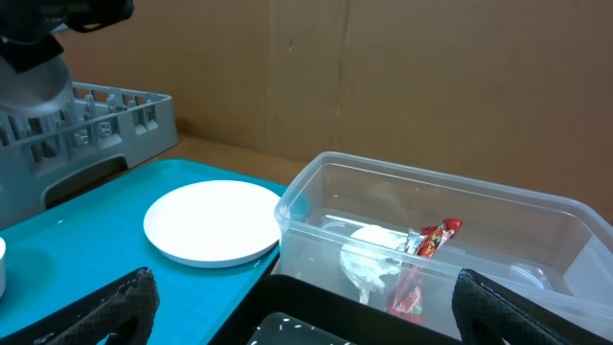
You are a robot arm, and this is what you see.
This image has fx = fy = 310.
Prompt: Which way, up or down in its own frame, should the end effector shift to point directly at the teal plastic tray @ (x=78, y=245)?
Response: down

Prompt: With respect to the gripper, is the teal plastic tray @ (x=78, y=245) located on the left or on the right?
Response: left

